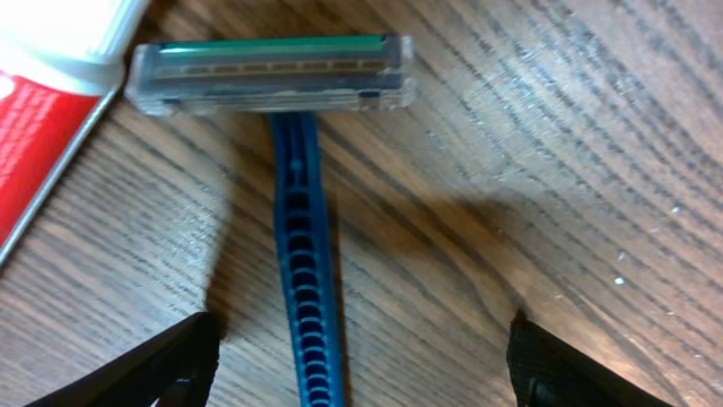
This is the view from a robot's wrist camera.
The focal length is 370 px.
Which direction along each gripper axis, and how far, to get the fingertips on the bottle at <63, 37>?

Left 4.4 centimeters, up 7.1 centimeters and back 1.1 centimeters.

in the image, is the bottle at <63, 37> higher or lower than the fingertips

Higher.

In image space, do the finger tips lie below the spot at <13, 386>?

No.

